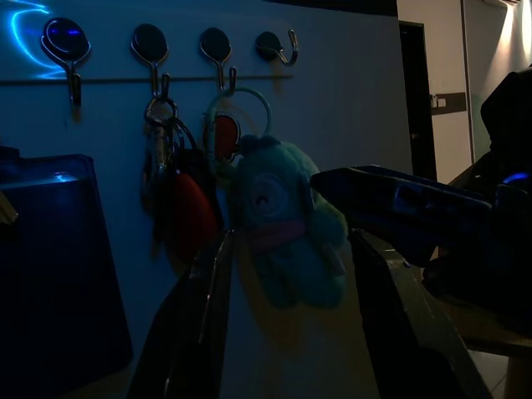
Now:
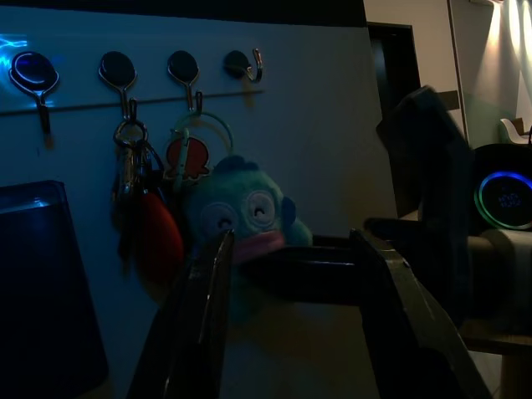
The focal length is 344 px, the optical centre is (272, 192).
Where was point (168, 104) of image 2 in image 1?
[199, 83]
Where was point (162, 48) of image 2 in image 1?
[195, 24]
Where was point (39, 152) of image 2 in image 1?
[68, 125]
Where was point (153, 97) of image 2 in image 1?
[184, 75]
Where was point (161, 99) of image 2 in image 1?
[191, 78]
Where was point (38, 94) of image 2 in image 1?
[69, 64]
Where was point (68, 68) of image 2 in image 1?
[99, 38]
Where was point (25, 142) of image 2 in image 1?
[54, 114]
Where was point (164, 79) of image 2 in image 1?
[195, 57]
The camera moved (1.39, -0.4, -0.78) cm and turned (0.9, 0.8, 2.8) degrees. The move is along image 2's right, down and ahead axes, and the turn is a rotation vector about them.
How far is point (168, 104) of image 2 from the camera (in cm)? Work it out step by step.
Match in image 1: (199, 83)
Lens distortion: small
Without the rotation = (199, 83) rotated by (-0.9, -0.8, -2.8) degrees = (189, 92)
Disparity in x = 189 − 168 = 21 px
Pixels from centre = 189 − 272 = -83 px
Depth = (focal length × move right − pixels from centre × move ahead) / disparity = (344 × 1.39 − (-83) × (-0.78)) / 21 = (478.16 − 64.74) / 21 = 413.42 / 21 = 19.7 cm
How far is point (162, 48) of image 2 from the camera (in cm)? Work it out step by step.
Match in image 1: (195, 24)
Lens distortion: small
Without the rotation = (195, 24) rotated by (-0.9, -0.8, -2.8) degrees = (183, 34)
Disparity in x = 183 − 162 = 21 px
Pixels from centre = 183 − 272 = -89 px
Depth = (focal length × move right − pixels from centre × move ahead) / disparity = (344 × 1.39 − (-89) × (-0.78)) / 21 = (478.16 − 69.42) / 21 = 408.74 / 21 = 19.5 cm
